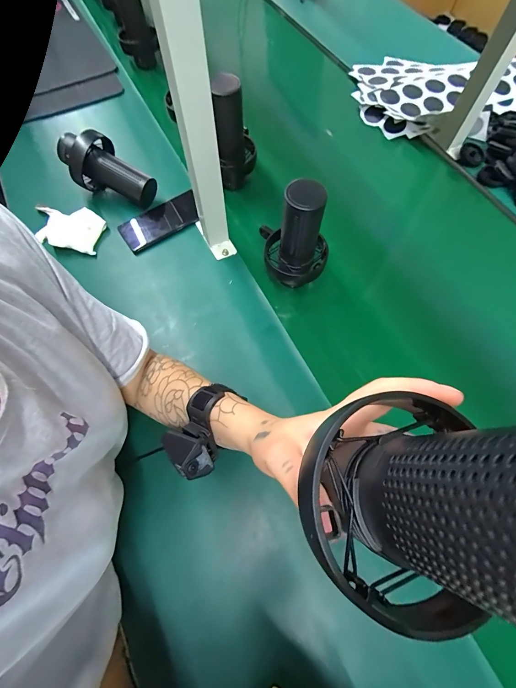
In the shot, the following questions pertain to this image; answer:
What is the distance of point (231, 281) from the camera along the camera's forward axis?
1.754 feet

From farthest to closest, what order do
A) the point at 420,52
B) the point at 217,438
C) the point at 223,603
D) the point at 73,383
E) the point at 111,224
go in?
1. the point at 420,52
2. the point at 111,224
3. the point at 223,603
4. the point at 217,438
5. the point at 73,383

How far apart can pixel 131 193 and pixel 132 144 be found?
0.262 meters

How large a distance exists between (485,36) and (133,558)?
5.745 ft

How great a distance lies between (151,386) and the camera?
0.360 meters

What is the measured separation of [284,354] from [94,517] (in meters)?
0.315

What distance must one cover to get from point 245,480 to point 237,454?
1.42 inches

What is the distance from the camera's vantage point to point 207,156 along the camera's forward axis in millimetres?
408

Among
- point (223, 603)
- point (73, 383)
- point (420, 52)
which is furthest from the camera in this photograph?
point (420, 52)

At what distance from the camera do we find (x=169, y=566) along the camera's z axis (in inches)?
14.75

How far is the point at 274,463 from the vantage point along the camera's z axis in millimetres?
200

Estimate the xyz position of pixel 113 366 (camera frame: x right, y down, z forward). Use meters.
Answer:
(-0.159, 0.024, 0.338)

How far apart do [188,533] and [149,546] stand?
4.7 cm

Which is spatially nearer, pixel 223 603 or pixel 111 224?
pixel 223 603

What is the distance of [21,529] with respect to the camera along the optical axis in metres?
0.189

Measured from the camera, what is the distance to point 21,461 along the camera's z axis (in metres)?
0.186

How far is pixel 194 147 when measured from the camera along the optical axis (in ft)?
1.288

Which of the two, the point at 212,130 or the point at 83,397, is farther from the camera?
the point at 212,130

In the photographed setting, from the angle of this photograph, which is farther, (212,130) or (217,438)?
(212,130)

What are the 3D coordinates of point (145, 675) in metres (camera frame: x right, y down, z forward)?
(-0.120, 0.353, 0.329)

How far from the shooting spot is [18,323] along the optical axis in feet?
0.714

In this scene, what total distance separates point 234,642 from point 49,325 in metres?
0.376

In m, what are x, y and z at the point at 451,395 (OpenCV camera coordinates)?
(0.098, 0.026, 0.156)
